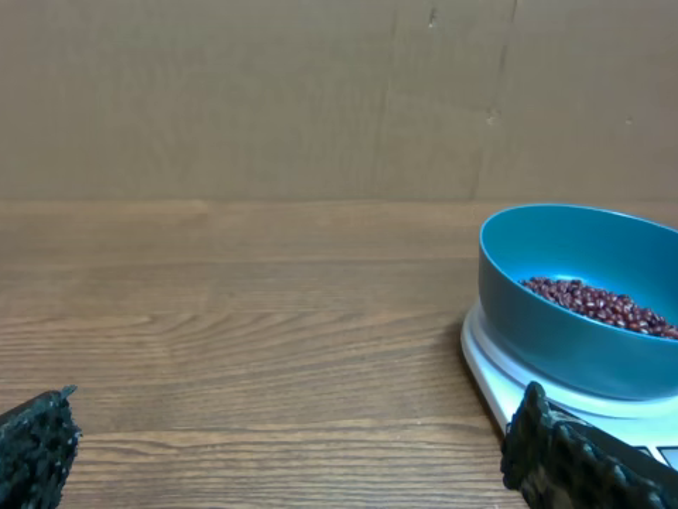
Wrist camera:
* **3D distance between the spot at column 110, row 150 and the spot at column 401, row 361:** 0.430 metres
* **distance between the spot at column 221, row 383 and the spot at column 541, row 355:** 0.207 metres
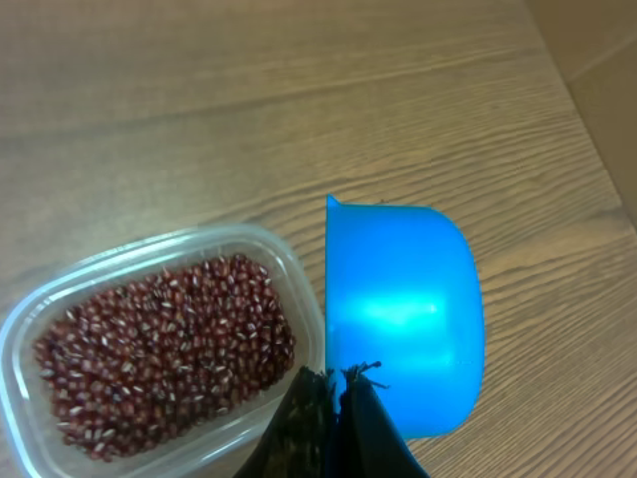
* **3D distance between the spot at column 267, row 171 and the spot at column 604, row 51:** 0.403 metres
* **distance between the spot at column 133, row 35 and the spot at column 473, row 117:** 0.319 metres
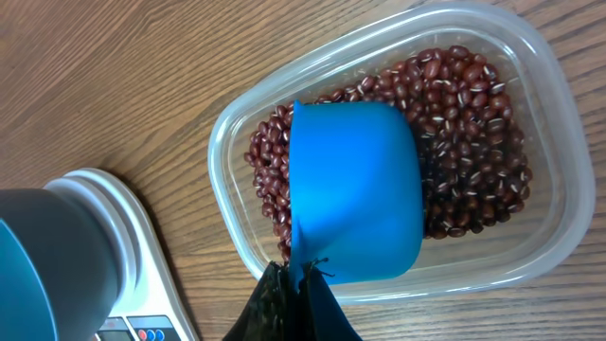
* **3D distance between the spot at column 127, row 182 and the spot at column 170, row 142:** 0.079 metres
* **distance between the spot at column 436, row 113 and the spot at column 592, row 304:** 0.144 metres
